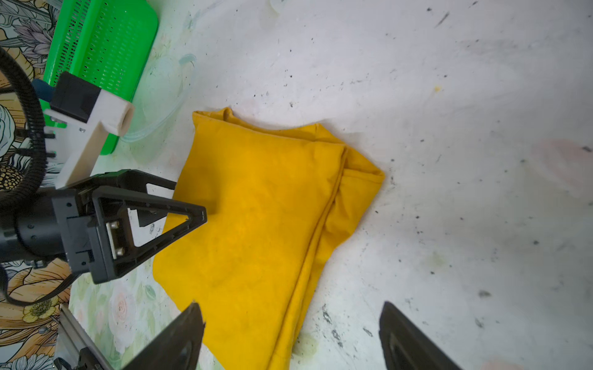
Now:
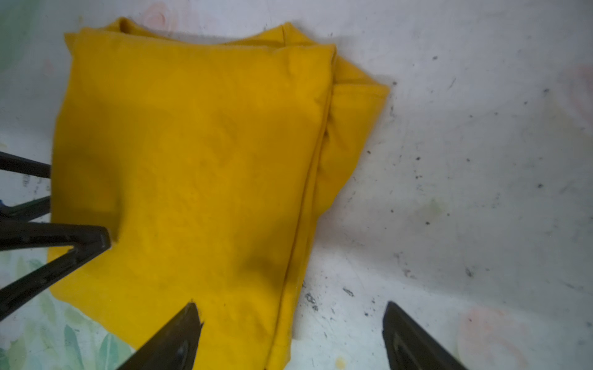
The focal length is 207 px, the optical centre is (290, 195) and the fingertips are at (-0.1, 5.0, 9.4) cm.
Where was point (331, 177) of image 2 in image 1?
[333, 234]
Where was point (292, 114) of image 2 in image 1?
[311, 186]
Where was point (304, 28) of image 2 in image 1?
[327, 125]
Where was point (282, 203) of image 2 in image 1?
[294, 246]
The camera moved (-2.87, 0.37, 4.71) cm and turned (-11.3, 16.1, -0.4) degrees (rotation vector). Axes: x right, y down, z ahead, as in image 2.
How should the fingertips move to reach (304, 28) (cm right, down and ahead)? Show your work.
Same point in image 1: (327, 125)
Lens distortion: small
With the camera's turn undone = (327, 125) rotated by (11.3, -16.1, 0.4) degrees = (270, 77)
Parallax in y = 77 - 28 = 49 px
Pixels from centre = 77 - 195 = -118 px
Depth = (focal length * move down - pixels from centre * move ahead) / parallax = (207 * 0.37 - (-118) * 4.71) / 49 = (76.59 - (-555.78)) / 49 = 632.37 / 49 = 12.9 cm
Right of the camera ~ 0.8 cm
Down from the camera ~ -9.8 cm
Offset = (right, down, depth) - fingertips = (0.8, -9.8, 12.9) - (-0.1, 5.0, 9.4) = (0.9, -14.8, 3.5) cm
Is that point where the fingertips would close? no
